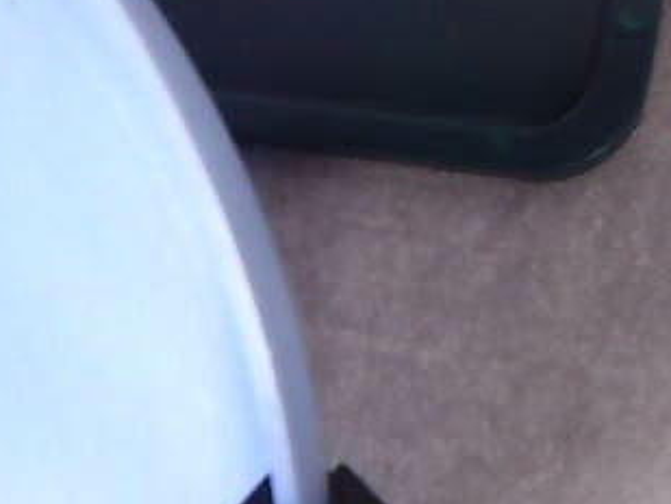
Along the camera's viewing axis, pixel <181, 420> is 139 mm out.
The depth at pixel <420, 422> is 244 mm.
The camera sees pixel <632, 233> at a depth of 237 mm.
Measured from the camera, pixel <344, 14> is 268 mm away.
The range from the camera to pixel <543, 359> is 238 mm.
Pixel <396, 283> sits 253 mm from the camera.
The camera sees pixel <606, 396> at a depth of 232 mm.
As the crow flies, pixel <606, 396> to pixel <420, 422> is 45 mm.
